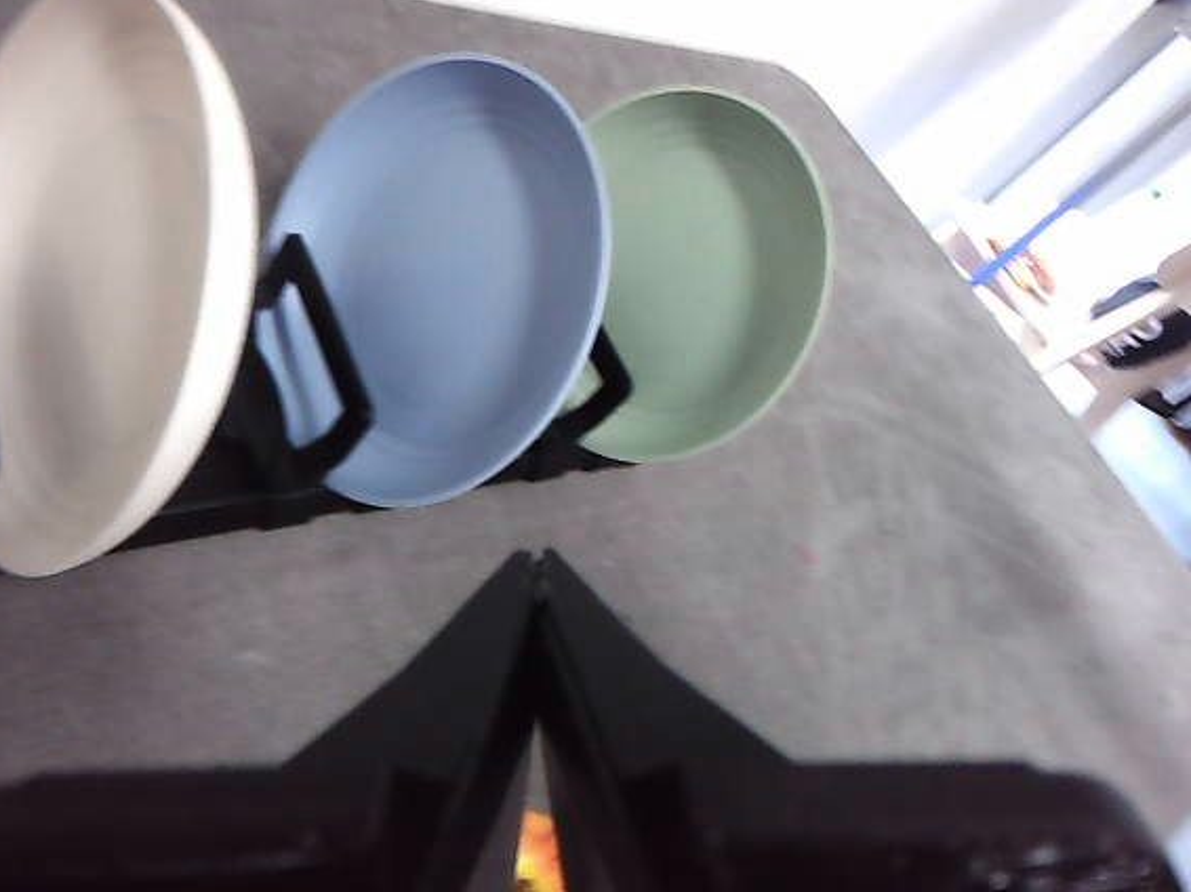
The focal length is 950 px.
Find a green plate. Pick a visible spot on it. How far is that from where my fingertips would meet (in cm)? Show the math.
Where the fingertips would meet: pixel (540, 617), depth ~ 12.3 cm
Green plate: pixel (720, 251), depth ~ 50.9 cm
Forward = object depth - fingertip depth = 50.9 - 12.3 = 38.6 cm
Right of the fingertips ~ 9.9 cm
Down from the fingertips ~ -10.3 cm
Total distance = sqrt(forward**2 + right**2 + down**2) = sqrt(38.6**2 + 9.9**2 + (-10.3)**2) = 41.2 cm
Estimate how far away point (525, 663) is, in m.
0.108
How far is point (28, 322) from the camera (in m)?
0.361
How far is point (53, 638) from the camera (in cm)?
35.9
